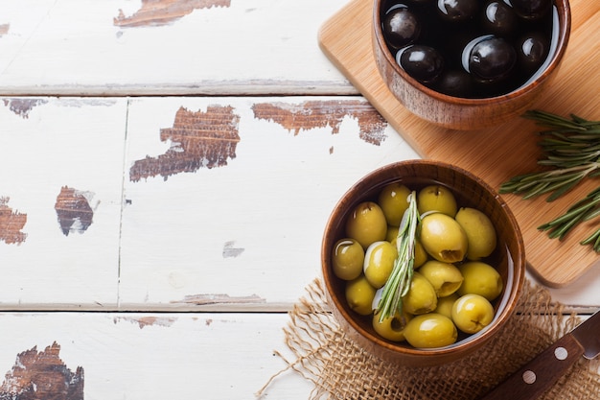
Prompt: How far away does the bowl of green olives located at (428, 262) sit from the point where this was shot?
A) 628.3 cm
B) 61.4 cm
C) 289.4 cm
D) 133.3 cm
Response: B)

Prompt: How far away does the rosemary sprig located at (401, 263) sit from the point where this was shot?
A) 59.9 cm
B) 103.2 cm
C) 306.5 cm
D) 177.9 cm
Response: A)

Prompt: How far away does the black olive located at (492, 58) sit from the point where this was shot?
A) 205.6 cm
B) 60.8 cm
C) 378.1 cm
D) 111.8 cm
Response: B)

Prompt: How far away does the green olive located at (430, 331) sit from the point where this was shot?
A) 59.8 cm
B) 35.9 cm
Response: A)

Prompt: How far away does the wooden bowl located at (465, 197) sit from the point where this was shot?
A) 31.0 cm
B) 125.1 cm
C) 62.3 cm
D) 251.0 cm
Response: C)

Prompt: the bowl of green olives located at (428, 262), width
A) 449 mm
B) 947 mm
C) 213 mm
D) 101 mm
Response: D)

